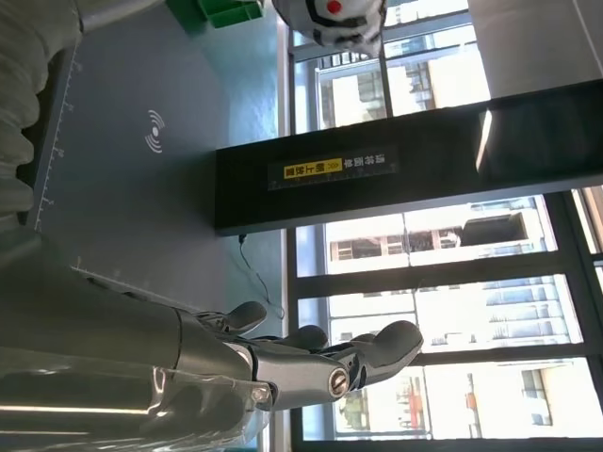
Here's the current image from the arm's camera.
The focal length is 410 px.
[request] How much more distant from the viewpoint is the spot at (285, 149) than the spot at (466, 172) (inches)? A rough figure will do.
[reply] 4 in.
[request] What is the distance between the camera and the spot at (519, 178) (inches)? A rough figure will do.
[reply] 22 in.
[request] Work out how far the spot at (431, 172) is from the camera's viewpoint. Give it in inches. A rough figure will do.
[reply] 23 in.
